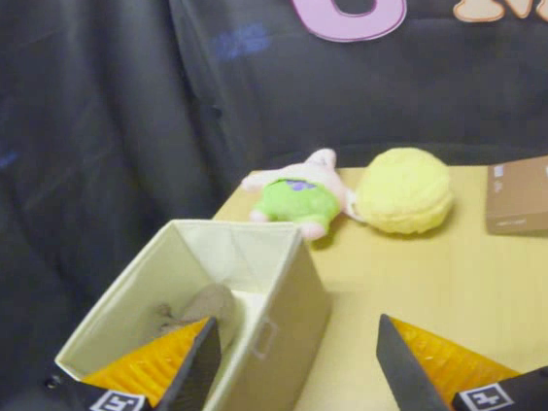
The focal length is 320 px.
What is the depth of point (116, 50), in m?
0.63
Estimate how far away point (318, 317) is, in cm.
37.6
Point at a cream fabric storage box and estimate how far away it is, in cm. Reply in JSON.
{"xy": [248, 256], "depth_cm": 38.7}
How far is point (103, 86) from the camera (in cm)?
63.5
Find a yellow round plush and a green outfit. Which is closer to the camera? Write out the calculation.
Yellow round plush: pixel (403, 193), depth ≈ 46.0 cm
Green outfit: pixel (295, 201), depth ≈ 51.1 cm
Compare the depths: 46.0 < 51.1
Closer to the camera: yellow round plush
